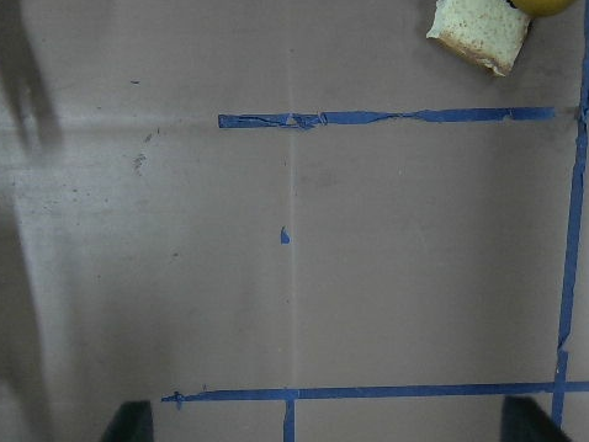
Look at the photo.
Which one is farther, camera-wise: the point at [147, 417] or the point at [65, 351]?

point at [65, 351]

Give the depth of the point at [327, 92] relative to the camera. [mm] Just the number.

449

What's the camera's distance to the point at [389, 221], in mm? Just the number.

474

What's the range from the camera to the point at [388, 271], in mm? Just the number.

484

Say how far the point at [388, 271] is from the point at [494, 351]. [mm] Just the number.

119

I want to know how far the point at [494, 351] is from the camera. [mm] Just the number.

503

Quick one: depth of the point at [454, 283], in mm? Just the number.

488

